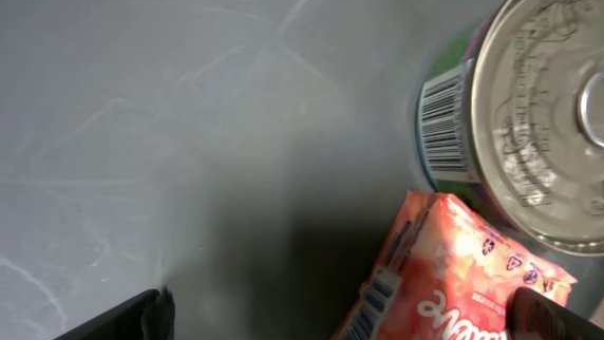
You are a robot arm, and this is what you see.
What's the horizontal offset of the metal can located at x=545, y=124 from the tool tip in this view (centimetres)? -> 5.2 cm right.
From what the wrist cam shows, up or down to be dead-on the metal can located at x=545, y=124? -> Up.
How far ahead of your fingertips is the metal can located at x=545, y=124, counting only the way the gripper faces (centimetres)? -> 1.2 cm.
